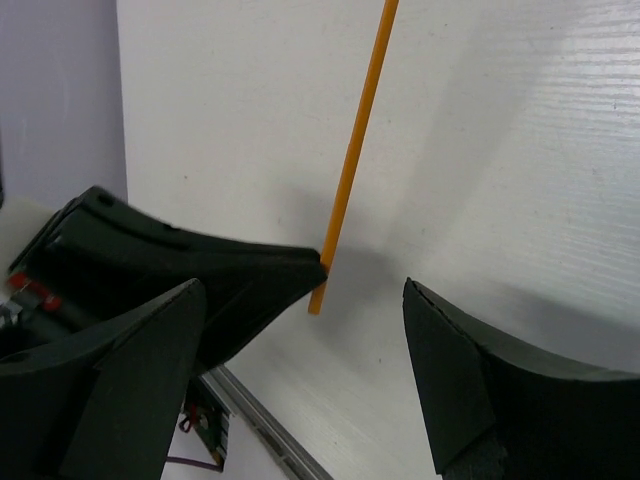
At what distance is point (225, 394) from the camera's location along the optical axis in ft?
1.561

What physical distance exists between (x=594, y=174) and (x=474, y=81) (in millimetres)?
72

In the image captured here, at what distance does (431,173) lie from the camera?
0.725 feet

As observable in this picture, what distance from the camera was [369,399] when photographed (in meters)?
0.286

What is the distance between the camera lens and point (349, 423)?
306mm

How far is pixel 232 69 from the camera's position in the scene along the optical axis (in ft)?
1.192

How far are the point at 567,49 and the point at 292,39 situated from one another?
195 mm

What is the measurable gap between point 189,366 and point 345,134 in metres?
0.189

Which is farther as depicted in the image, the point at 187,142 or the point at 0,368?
the point at 187,142

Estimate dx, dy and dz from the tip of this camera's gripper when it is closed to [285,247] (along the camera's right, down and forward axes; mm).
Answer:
(-12, -16, 56)

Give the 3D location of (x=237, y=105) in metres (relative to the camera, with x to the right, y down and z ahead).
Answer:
(-0.077, -0.131, 0.365)

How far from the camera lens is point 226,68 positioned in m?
0.371

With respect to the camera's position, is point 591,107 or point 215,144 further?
point 215,144

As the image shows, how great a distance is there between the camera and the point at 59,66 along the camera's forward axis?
60.0cm

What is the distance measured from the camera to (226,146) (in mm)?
392

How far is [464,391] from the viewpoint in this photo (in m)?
0.087

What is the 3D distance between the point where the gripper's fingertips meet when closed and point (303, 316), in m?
0.188

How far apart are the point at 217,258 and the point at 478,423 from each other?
14.0 cm

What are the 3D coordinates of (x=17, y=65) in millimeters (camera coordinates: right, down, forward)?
(-445, -266, 570)

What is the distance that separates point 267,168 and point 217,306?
17.9cm

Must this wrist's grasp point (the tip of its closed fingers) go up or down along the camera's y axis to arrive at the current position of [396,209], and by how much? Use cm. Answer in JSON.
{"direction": "up", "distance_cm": 3.9}

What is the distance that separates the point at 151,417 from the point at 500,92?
0.196 meters

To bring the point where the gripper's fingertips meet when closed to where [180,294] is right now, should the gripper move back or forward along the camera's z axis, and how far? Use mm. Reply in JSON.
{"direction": "back", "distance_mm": 25}

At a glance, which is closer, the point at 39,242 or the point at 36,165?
the point at 39,242

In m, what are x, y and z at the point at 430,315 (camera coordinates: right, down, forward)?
(0.032, 0.020, 0.113)

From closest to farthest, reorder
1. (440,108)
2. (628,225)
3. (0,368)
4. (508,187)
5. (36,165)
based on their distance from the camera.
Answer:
(0,368) → (628,225) → (508,187) → (440,108) → (36,165)

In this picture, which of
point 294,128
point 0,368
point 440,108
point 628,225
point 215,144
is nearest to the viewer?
point 0,368
